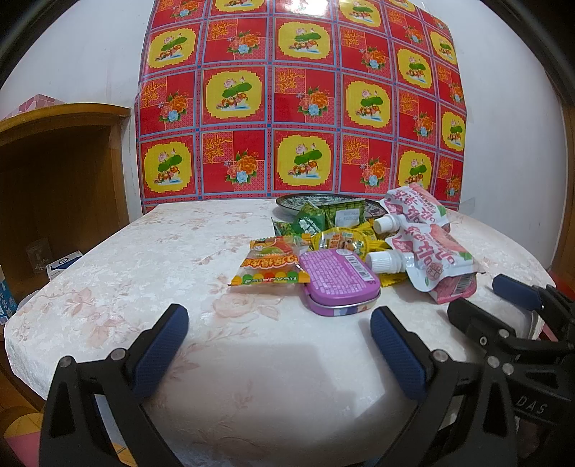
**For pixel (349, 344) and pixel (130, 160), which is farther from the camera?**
pixel (130, 160)

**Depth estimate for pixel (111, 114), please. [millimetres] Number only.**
286

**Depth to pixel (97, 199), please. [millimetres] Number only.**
372

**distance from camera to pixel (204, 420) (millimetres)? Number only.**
61

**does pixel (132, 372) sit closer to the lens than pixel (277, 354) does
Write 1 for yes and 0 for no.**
1

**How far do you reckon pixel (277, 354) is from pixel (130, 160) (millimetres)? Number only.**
511

